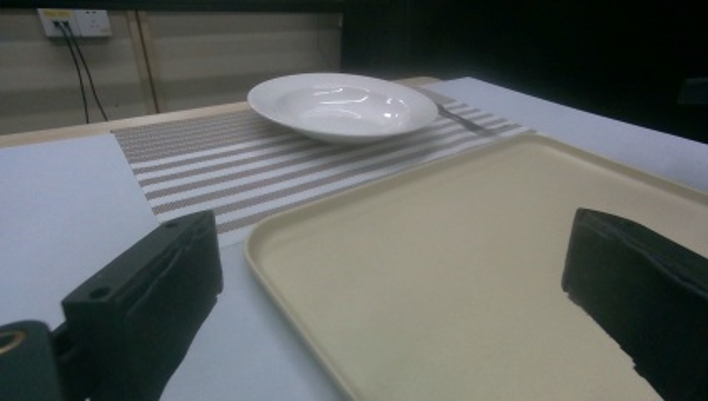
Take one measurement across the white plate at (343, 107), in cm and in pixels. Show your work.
True size ≈ 20.1 cm
Edges: (252, 108), (434, 108)
Apparent size = 434 − 252 = 182 px
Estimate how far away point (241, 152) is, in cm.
35.5
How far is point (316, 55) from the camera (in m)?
1.759
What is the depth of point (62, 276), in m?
0.209
